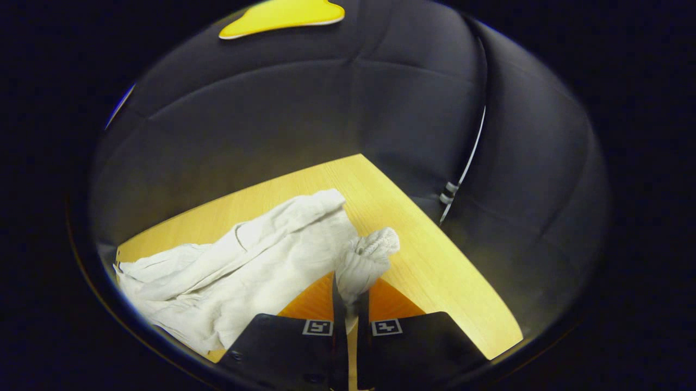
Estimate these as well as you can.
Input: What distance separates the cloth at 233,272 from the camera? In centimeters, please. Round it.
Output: 16
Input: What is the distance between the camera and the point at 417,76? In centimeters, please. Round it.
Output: 21
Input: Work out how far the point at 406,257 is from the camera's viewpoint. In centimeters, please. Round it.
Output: 18
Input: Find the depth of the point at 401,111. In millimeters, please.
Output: 277
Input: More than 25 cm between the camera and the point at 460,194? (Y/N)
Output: Y
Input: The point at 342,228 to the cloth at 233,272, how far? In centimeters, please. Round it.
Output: 15
